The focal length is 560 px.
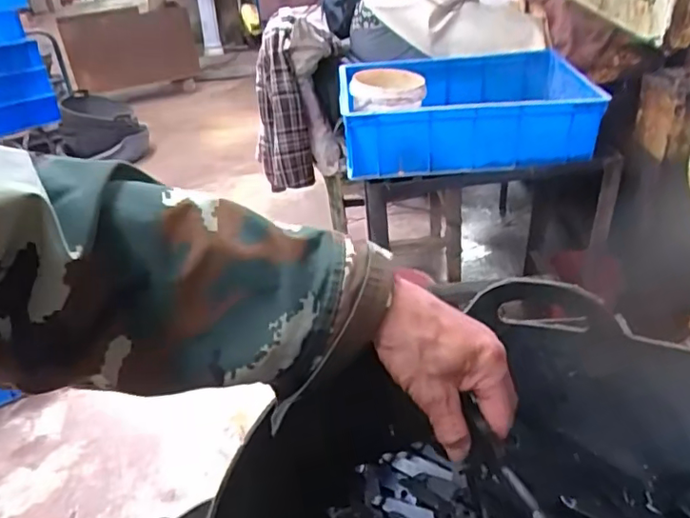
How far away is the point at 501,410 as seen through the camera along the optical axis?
37.3 centimetres

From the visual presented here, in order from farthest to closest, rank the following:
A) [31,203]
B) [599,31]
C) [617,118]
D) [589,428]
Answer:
[617,118] > [599,31] > [589,428] > [31,203]

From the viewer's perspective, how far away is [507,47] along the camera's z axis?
148.4cm

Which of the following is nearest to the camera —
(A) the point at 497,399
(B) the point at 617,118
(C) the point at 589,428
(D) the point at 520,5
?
(A) the point at 497,399

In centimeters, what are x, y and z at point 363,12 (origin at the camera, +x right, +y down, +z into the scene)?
(4.7, -63.4, 144.6)

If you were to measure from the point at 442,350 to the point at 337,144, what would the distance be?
1372 millimetres

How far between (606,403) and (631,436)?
0.034m

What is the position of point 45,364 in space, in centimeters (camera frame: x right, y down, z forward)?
(-17.6, 6.2, 33.0)

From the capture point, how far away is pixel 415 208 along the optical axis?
218.9 cm

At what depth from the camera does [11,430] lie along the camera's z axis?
167.0cm

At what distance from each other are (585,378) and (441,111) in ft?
2.289

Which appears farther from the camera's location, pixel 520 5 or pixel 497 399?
pixel 520 5

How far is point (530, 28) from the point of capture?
144.8cm

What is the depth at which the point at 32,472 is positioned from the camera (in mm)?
1502

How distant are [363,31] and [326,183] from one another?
1.443ft

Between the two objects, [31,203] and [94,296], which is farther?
[94,296]

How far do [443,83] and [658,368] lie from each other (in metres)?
0.996

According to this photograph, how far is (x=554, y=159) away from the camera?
3.727 ft

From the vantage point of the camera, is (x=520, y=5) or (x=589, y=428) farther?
(x=520, y=5)

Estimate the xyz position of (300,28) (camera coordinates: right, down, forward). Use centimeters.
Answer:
(-11.1, -57.2, 139.1)

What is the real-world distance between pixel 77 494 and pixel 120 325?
1.316 m

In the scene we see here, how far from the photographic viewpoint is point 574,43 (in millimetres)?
1395

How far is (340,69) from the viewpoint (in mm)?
1410
